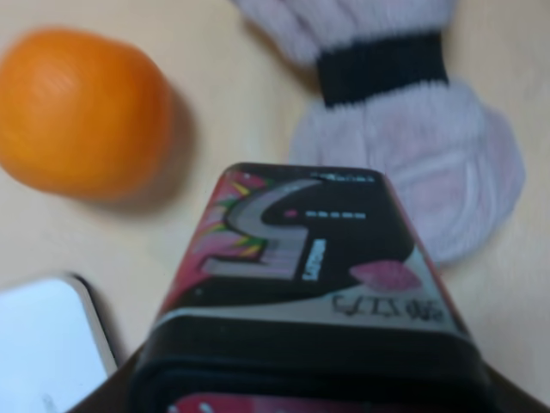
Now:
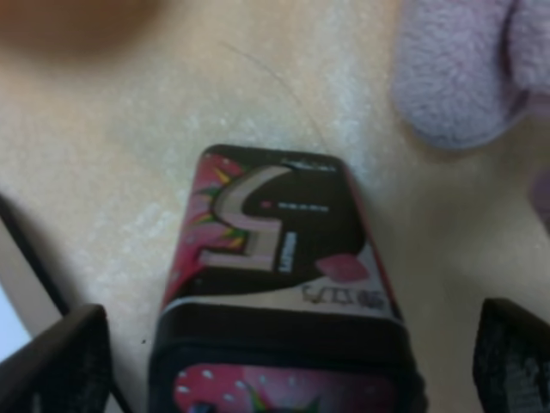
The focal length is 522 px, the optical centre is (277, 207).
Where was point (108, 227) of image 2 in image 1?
[142, 302]
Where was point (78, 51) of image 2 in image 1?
[140, 211]
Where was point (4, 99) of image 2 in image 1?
[100, 233]
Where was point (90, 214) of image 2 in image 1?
[133, 294]
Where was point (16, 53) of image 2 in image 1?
[110, 212]
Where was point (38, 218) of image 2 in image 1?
[105, 296]
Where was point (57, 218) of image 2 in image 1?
[115, 296]
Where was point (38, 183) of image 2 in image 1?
[109, 277]
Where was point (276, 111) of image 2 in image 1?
hidden
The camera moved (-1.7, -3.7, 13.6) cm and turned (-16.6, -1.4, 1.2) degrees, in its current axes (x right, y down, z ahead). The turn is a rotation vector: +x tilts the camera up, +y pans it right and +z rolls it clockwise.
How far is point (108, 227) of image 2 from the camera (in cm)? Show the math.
Same point in image 1: (142, 302)
Lens distortion: small
With the camera's turn undone = (142, 302) rotated by (16.6, 1.4, -1.2) degrees = (157, 152)
Shift in y = 152 − 227 = -75 px
Pixels from centre = 152 − 207 = -55 px
Depth = (focal length × move down − pixels from centre × move ahead) ÷ shift = (522 × (-3.7) − (-55) × 13.6) ÷ (-75) = (-1931.4 − (-748)) ÷ (-75) = -1183.4 ÷ (-75) = 15.8 cm
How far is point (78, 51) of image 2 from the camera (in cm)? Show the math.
Same point in image 1: (140, 211)
Lens distortion: small
With the camera's turn undone = (140, 211) rotated by (16.6, 1.4, -1.2) degrees = (147, 59)
Shift in x = 147 − 78 = 69 px
Pixels from centre = 147 − 277 = -130 px
Depth = (focal length × move right − pixels from centre × move ahead) ÷ shift = (522 × (-1.7) − (-130) × 13.6) ÷ 69 = (-887.4 − (-1768)) ÷ 69 = 880.6 ÷ 69 = 12.8 cm
